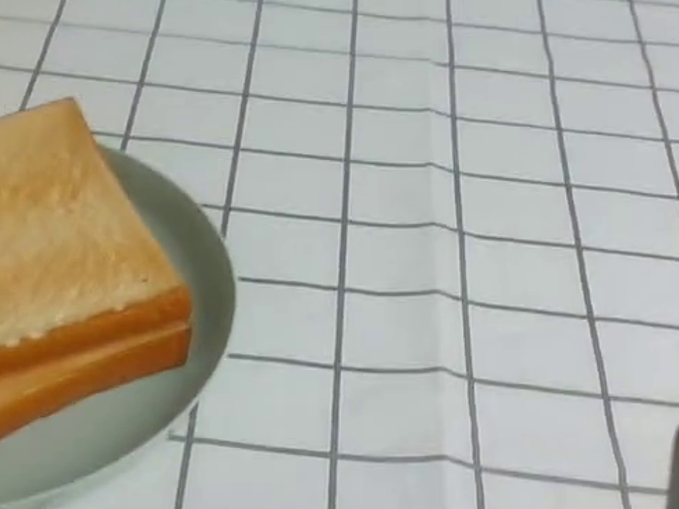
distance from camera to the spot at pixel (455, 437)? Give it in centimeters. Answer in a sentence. The camera is separated from the spot at pixel (455, 437) by 41.6 centimeters.
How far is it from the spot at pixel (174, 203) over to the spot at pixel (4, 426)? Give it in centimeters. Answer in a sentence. As the crow flies, the spot at pixel (174, 203) to the spot at pixel (4, 426) is 11.8 centimeters.
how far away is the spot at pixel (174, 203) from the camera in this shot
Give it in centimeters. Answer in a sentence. The estimated depth of the spot at pixel (174, 203) from the camera is 47.3 centimeters.
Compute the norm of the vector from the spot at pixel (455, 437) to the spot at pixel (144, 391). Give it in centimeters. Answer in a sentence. The straight-line distance between the spot at pixel (455, 437) and the spot at pixel (144, 391) is 10.3 centimeters.
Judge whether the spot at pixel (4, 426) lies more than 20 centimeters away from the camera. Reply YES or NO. YES
